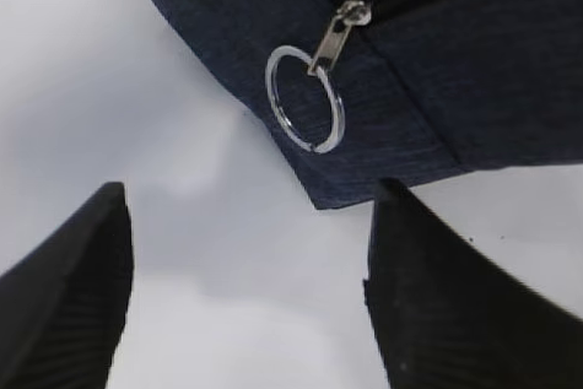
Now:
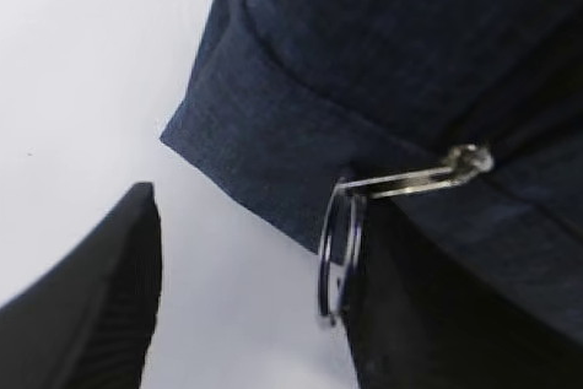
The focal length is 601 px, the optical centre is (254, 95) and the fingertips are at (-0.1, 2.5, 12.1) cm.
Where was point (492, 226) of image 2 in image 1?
[354, 74]
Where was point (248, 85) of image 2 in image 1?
out of view
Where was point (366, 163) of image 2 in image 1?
[283, 3]
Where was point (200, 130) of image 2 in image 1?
out of view
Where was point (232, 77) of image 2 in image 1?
out of view
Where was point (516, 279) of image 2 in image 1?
[358, 119]
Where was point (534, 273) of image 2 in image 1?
[371, 114]
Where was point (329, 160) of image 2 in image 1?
out of view
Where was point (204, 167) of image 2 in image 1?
out of view
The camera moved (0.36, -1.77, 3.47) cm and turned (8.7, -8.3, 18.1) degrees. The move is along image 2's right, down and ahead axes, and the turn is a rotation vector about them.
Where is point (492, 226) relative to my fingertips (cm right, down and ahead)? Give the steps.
Match in image 1: (354, 74)
Lens distortion: small
With the camera's turn undone = (354, 74) rotated by (-8.7, 8.3, -18.1) degrees = (448, 120)
Disparity in y = 120 - 226 = -106 px
Pixels from centre = 120 - 95 = 25 px
Depth = (focal length * move down - pixels from centre * move ahead) / disparity = (601 * (-1.77) - 25 * 3.47) / (-106) = (-1063.77 - 86.75) / (-106) = -1150.52 / (-106) = 10.9 cm
Right of the camera = (x - centre x) * depth / focal length = (492 - 254) * 10.9 / 601 = 4.3 cm
Down from the camera = (y - centre y) * depth / focal length = (226 - 95) * 10.9 / 601 = 2.4 cm
Offset = (right, down, depth) - fingertips = (4.3, 2.4, 10.9) - (-0.1, 2.5, 12.1) = (4.4, -0.1, -1.2) cm
Between the fingers? maybe
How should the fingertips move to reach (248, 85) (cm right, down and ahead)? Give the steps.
Match in image 1: out of view, so can't triangulate
Depth ≈ 11.0 cm
Right of the camera = (x - centre x) * depth / focal length = (248 - 254) * 11.0 / 601 = -0.1 cm
Down from the camera = (y - centre y) * depth / focal length = (85 - 95) * 11.0 / 601 = -0.2 cm
Offset = (right, down, depth) - fingertips = (-0.1, -0.2, 11.0) - (-0.1, 2.5, 12.1) = (0.0, -2.7, -1.1) cm
Between the fingers? no
